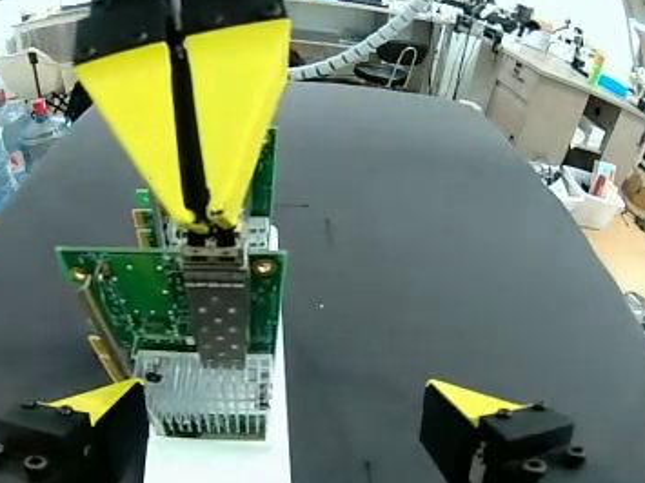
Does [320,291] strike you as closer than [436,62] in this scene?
Yes

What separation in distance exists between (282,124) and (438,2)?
2.299m

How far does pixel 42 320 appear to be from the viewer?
0.732 ft

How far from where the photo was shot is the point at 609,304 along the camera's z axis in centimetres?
32.8

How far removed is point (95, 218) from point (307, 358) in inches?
9.38

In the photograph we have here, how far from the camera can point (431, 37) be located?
239.4cm

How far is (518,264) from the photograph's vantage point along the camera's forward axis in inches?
13.88

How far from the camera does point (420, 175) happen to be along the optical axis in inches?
17.71

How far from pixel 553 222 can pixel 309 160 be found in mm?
317

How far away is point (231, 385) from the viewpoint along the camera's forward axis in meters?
0.133

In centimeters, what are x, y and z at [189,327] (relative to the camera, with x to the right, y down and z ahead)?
(-3.9, 2.6, 10.7)

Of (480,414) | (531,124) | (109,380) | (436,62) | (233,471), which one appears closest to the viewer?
(480,414)

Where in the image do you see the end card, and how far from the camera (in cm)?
(111, 289), 9.8 cm

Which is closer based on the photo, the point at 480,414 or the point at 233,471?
the point at 480,414

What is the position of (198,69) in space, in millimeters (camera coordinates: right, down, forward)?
(-25, -37, 72)

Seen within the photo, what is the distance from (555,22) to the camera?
2.426m

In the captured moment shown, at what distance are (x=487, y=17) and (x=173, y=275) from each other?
2.264m

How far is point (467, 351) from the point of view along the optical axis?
0.266 metres
